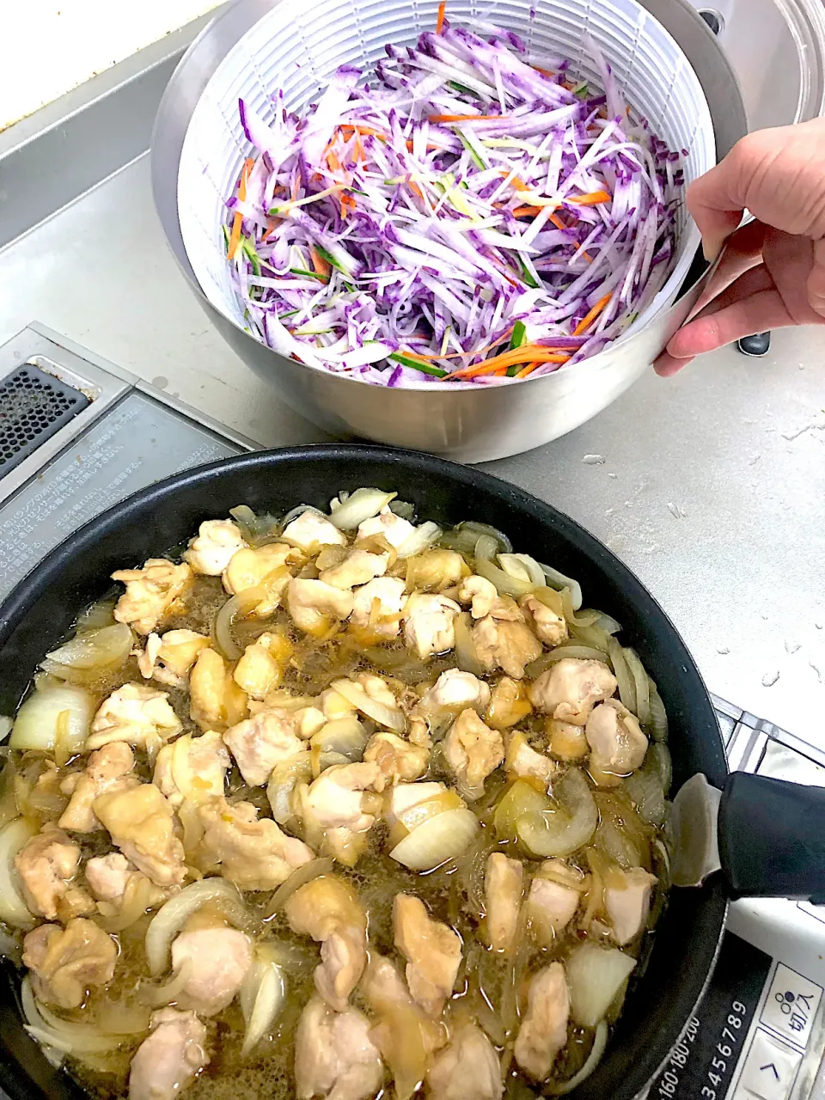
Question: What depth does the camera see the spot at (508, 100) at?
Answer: approximately 20.7 in

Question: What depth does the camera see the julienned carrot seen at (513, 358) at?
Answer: approximately 18.5 in

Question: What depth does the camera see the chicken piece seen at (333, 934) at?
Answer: approximately 14.8 in

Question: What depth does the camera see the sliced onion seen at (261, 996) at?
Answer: approximately 14.8 in

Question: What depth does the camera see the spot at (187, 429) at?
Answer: approximately 22.0 in

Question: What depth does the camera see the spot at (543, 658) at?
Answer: approximately 17.6 in

